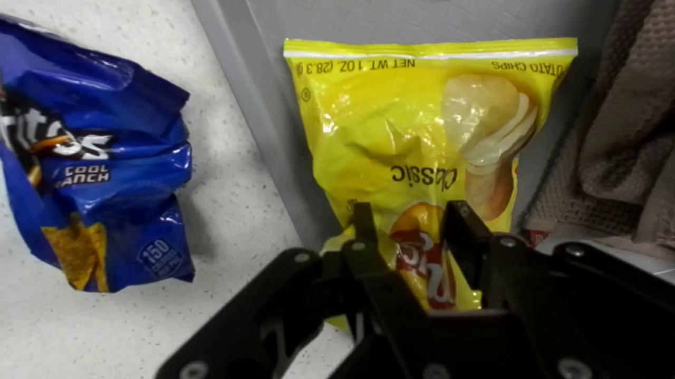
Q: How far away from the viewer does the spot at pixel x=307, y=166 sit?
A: Around 0.211 m.
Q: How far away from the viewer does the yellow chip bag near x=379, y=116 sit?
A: Around 0.157 m.
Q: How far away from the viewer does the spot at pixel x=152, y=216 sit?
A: Around 0.195 m.
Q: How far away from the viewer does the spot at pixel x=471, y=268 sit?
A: Around 0.139 m.
